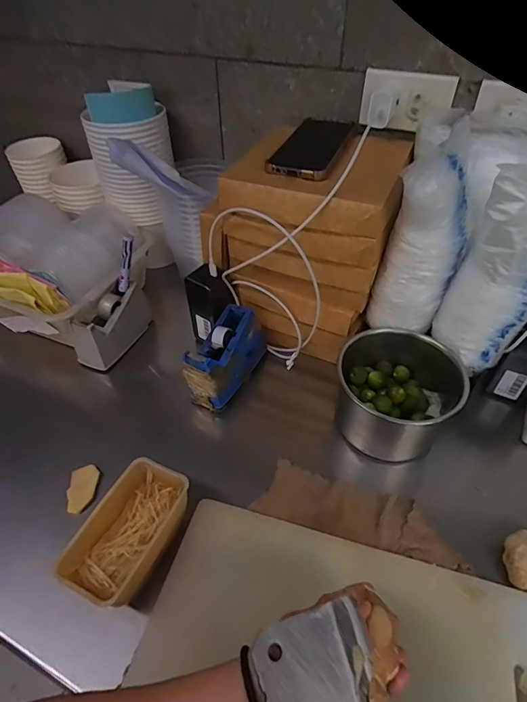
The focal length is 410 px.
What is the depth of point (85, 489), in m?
0.512
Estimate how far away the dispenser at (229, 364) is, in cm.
61.1
